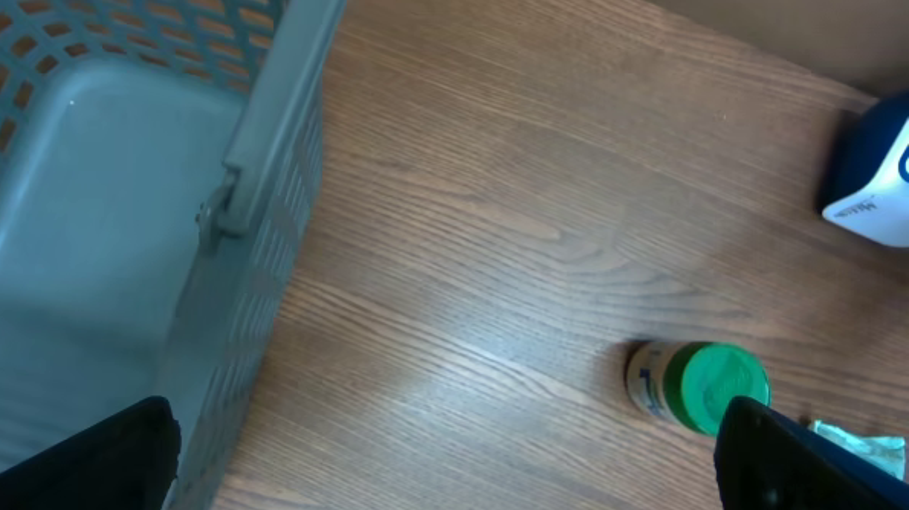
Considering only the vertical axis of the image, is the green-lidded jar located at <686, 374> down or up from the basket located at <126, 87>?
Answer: down
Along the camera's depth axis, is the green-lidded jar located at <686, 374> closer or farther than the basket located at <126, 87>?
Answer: closer
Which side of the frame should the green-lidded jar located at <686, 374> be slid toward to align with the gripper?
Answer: left
